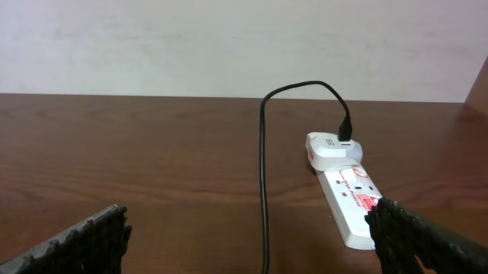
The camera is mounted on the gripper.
Input: Give me the side offset to the white adapter at pixel (332,148), measured from the fingertips. Tell me briefly.
Output: About 11.8 centimetres to the right, I think.
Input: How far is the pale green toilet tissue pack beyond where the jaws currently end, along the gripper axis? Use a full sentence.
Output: I can't see the pale green toilet tissue pack here.
Input: How far past the fingertips, in the pointing direction, is the socket? Tell me briefly.
Output: Roughly 16.6 centimetres ahead of the tips.
